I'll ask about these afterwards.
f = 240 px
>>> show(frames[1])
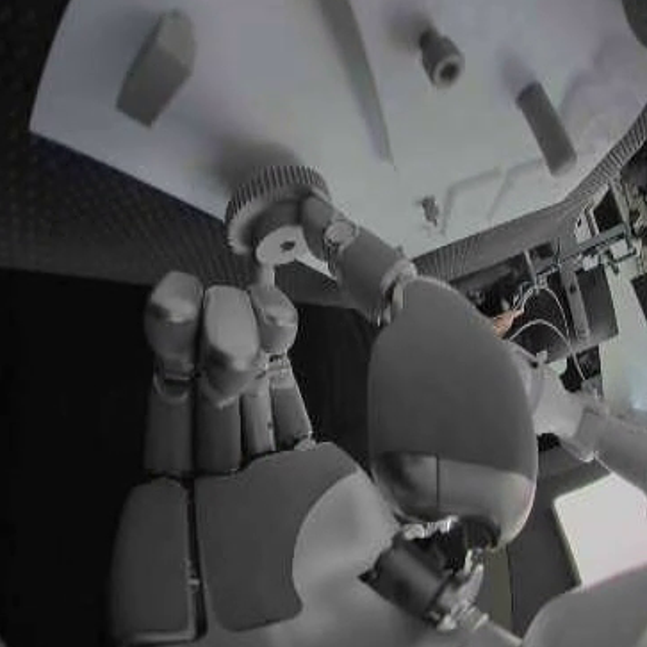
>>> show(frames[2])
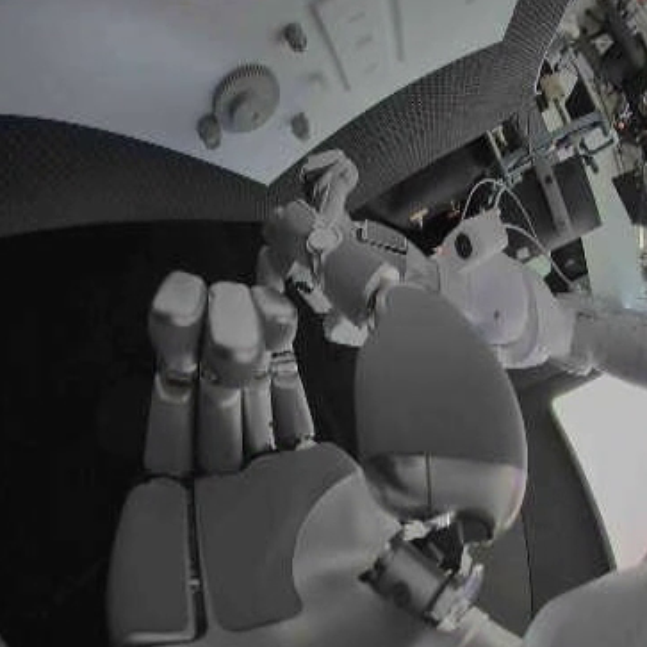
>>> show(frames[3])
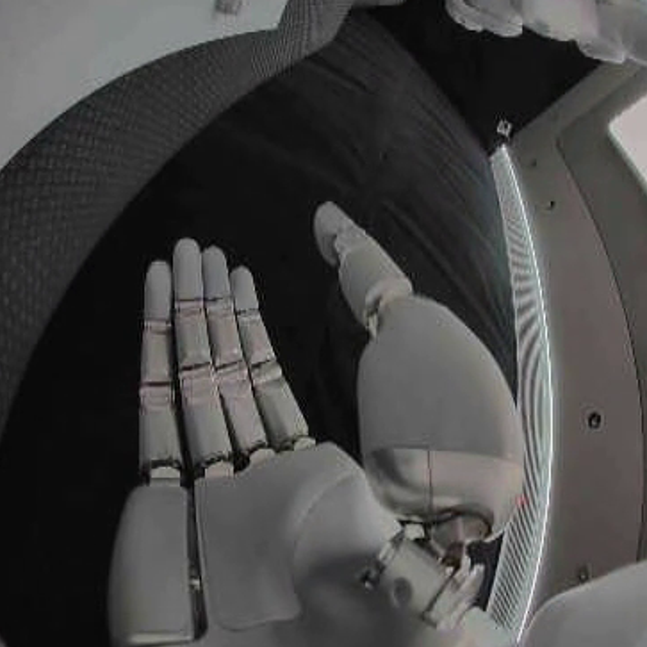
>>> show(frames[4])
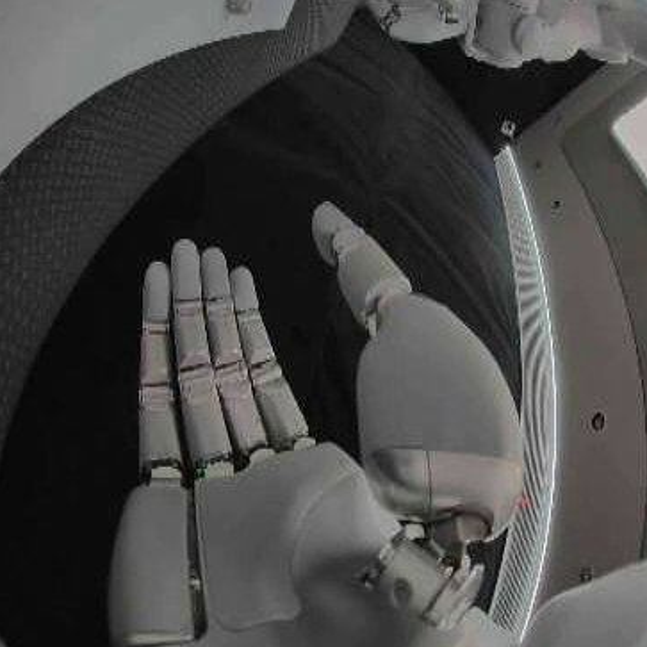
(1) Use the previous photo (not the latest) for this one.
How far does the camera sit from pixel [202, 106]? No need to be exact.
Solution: Close to 24 centimetres.
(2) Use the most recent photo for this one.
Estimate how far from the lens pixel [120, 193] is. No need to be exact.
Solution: About 18 centimetres.
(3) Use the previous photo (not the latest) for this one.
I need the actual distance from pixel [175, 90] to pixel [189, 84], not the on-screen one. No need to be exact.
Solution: Straight line: 2 centimetres.
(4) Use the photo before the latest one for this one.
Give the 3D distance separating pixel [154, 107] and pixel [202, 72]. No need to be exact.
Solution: Just about 7 centimetres.
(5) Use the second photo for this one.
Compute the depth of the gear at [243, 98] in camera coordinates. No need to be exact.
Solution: 16 centimetres, roughly.
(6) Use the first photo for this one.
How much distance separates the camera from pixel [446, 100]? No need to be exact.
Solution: 8 centimetres, roughly.
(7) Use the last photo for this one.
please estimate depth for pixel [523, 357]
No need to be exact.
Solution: Estimated at 134 centimetres.
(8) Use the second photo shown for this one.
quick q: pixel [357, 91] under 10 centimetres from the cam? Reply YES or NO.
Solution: NO
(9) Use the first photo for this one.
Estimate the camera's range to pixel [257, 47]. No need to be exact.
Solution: I'd estimate 6 centimetres.
